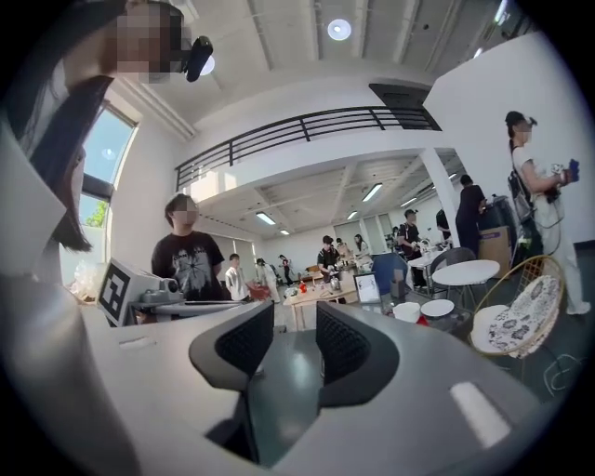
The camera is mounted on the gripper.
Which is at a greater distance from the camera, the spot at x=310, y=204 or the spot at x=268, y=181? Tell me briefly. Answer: The more distant is the spot at x=310, y=204.
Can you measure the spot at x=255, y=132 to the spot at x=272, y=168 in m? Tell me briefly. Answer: Close to 1.19 meters.
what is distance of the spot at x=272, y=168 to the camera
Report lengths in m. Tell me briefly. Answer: About 2.09 meters.
